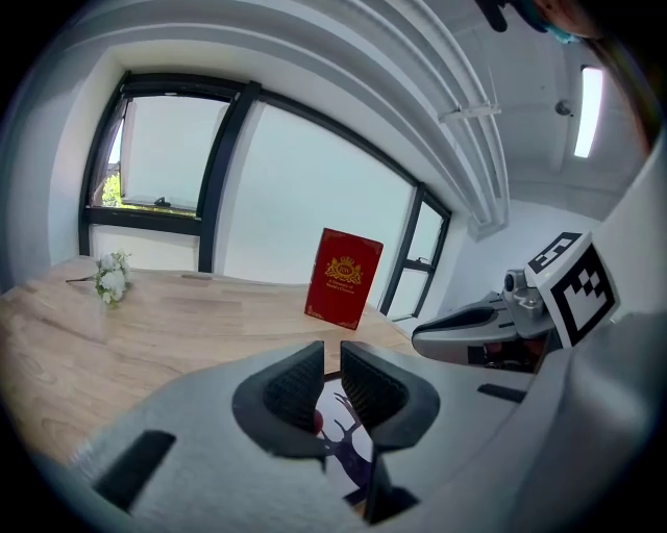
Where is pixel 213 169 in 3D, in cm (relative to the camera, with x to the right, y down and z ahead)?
(-61.4, -49.3, 61.0)

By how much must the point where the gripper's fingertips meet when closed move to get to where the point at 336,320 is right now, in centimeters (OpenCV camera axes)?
(0.0, 11.2, 34.6)

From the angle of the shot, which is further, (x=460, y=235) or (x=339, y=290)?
(x=460, y=235)

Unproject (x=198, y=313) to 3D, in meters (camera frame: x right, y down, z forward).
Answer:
(-0.340, 0.123, 0.315)

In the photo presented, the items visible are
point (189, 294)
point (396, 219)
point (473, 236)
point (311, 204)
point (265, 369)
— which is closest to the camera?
point (265, 369)

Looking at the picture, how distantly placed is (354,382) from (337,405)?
0.638 ft

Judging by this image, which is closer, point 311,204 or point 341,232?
point 341,232

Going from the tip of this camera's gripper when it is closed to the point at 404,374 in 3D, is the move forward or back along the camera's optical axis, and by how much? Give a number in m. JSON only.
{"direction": "back", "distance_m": 0.054}

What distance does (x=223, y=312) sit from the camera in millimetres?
356

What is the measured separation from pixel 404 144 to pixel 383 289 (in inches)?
54.88

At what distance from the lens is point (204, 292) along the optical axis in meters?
0.412

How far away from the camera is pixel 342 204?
1.148 m

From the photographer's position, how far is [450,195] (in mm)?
1425

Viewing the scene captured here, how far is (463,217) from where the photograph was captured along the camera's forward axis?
5.888 ft

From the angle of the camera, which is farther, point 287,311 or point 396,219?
point 396,219

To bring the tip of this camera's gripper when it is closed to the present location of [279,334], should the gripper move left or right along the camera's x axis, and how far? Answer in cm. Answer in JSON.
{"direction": "left", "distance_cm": 13.8}

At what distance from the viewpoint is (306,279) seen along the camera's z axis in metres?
1.179

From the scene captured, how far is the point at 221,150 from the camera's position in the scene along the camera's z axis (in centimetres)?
59.8

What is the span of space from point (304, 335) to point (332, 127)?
4.058ft

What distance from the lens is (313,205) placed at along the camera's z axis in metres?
1.041

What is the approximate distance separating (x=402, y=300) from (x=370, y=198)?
4.505 ft

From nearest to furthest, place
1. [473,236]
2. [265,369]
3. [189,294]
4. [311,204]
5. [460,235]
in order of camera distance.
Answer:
[265,369]
[189,294]
[311,204]
[460,235]
[473,236]

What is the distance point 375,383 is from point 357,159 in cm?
137.2

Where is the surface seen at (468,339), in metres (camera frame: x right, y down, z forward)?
(0.110, 0.061, 0.098)

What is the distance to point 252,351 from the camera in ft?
0.902

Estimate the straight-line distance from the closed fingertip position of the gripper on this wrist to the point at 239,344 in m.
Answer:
0.290

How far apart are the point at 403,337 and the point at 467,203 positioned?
7.194 ft
